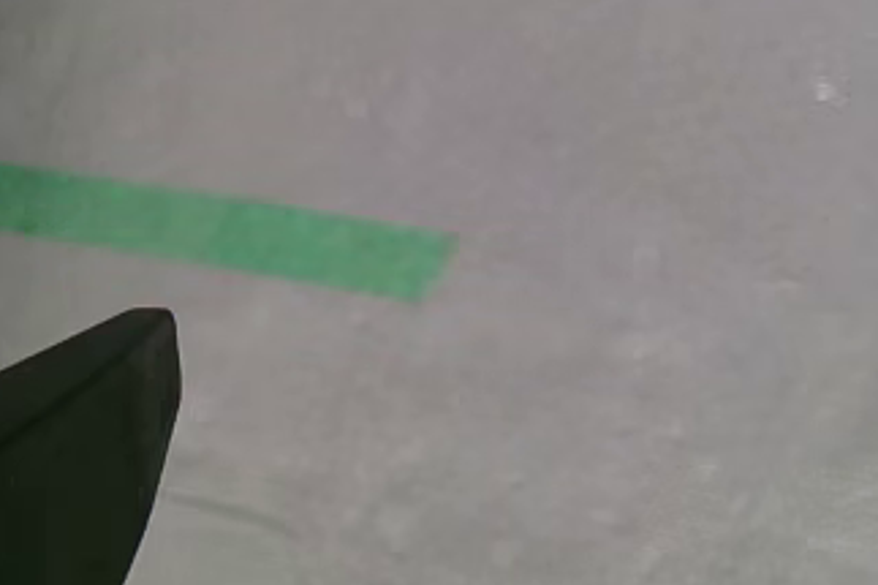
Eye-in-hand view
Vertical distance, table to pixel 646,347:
0.0 inches
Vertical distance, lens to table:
10.9 inches
